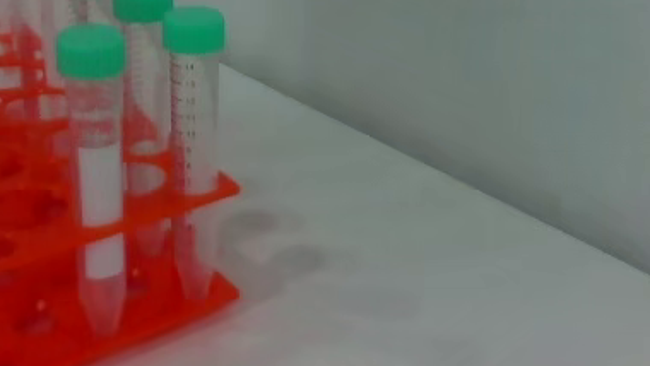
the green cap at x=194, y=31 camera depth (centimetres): 35.5
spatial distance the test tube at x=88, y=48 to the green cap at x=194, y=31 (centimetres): 3.7
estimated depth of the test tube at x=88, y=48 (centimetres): 33.2
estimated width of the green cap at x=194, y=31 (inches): 0.8
